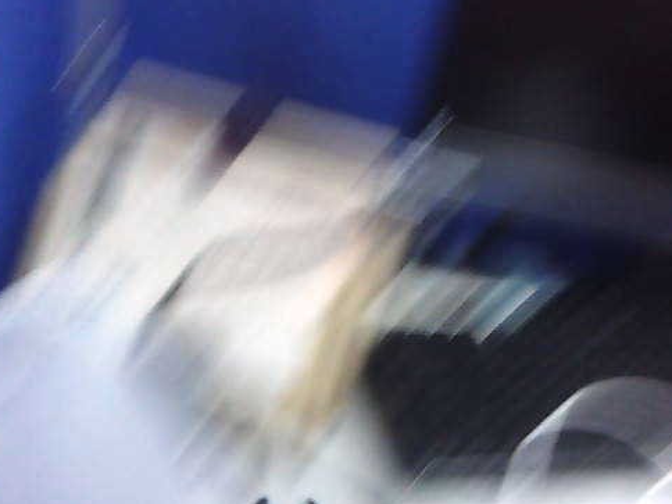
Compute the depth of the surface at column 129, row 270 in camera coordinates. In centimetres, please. 35.2 cm.
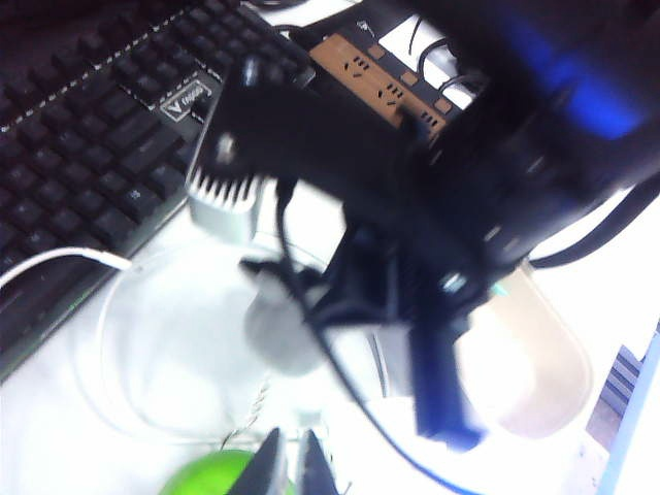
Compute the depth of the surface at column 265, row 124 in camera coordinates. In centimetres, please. 15.5 cm.
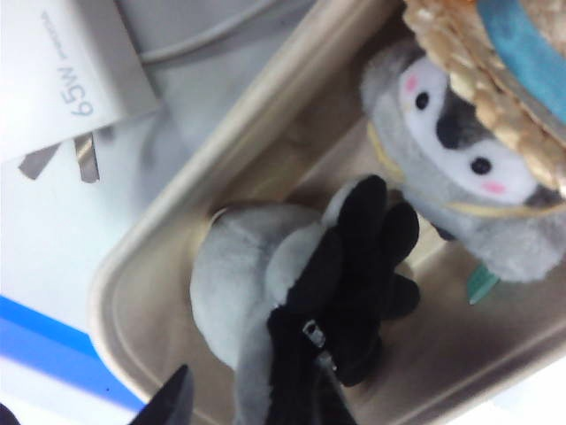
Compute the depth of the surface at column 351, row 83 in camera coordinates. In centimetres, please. 13.1 cm.
